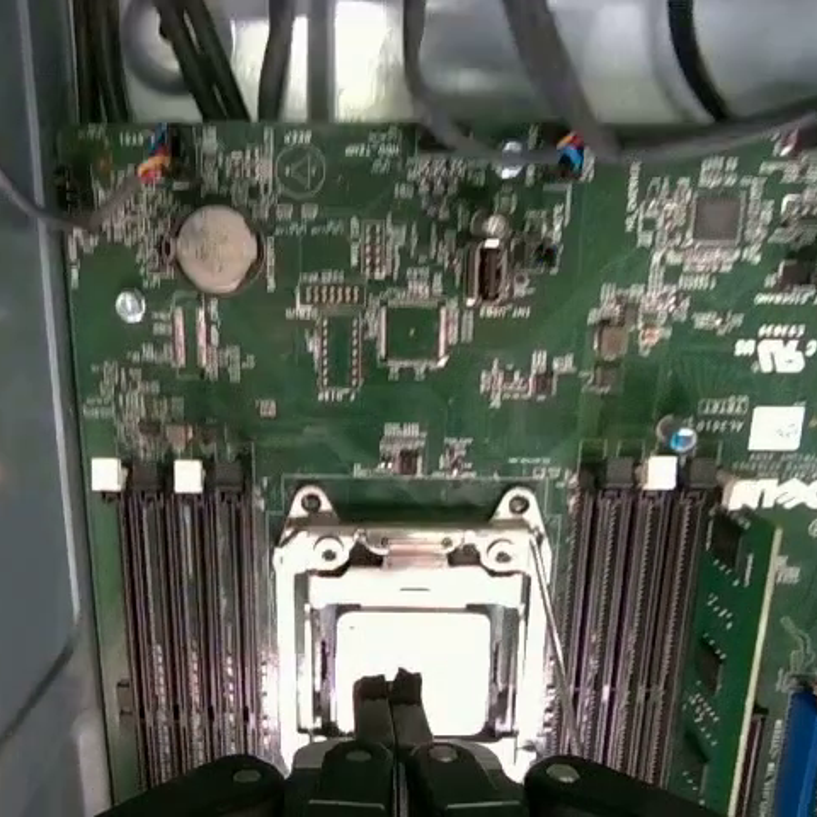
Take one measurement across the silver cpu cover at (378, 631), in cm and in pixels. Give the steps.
True size ≈ 7.5 cm
Endpoints: (277, 631), (546, 633)
Size in the image = √((546 - 277)² + (633 - 631)²) = 269 px
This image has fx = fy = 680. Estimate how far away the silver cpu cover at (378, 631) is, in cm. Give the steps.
Depth = focal length · true size / size in the image = 680 · 7.5 / 269 = 19.0 cm
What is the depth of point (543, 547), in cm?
18.2
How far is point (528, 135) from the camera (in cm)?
15.9
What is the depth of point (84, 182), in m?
0.17
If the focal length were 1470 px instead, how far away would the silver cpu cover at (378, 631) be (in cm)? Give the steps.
Depth = focal length · true size / size in the image = 1470 · 7.5 / 269 = 41.0 cm
